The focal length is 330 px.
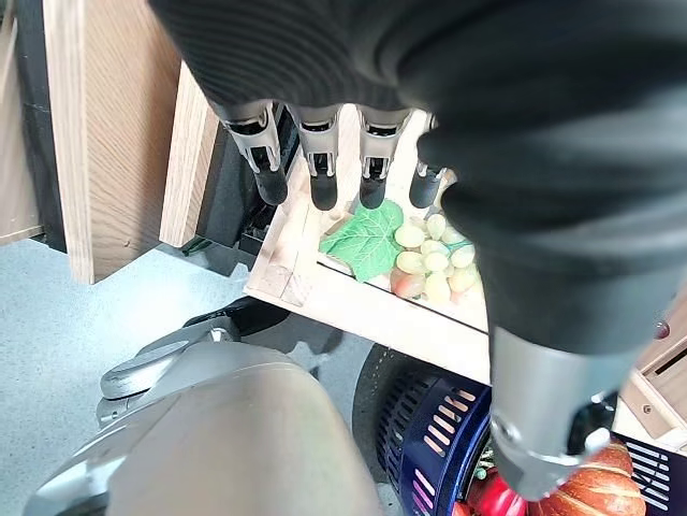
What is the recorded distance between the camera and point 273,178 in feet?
0.493

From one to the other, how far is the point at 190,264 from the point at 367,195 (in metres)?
0.600

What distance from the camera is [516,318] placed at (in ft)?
0.201

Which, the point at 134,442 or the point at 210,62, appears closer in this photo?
the point at 210,62

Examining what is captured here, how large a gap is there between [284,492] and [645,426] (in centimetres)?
37.0

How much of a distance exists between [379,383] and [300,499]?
0.571 meters

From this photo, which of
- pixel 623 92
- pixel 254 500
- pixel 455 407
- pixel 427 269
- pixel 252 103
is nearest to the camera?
pixel 623 92

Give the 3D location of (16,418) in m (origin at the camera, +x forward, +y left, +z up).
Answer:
(0.594, 0.598, -0.253)

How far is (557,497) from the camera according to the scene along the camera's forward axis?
20.09 inches

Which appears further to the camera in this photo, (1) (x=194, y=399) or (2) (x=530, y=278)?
(1) (x=194, y=399)

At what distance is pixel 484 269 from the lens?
64mm

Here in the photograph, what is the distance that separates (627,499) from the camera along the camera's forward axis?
18.55 inches

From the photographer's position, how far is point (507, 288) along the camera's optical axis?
60mm

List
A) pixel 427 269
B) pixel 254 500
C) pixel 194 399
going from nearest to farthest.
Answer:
pixel 254 500, pixel 194 399, pixel 427 269

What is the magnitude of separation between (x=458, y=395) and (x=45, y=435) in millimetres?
727

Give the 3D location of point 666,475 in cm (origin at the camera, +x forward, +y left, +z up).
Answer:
(51.3, -48.8, -30.7)

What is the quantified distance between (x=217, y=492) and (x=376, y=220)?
22.0cm

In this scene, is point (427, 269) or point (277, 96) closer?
point (277, 96)

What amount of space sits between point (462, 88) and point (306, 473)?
0.489 ft

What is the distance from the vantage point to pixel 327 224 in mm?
275

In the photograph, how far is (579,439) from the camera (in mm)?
67

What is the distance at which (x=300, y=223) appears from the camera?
0.245 metres

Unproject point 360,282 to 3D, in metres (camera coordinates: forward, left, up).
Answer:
(0.280, -0.008, -0.004)
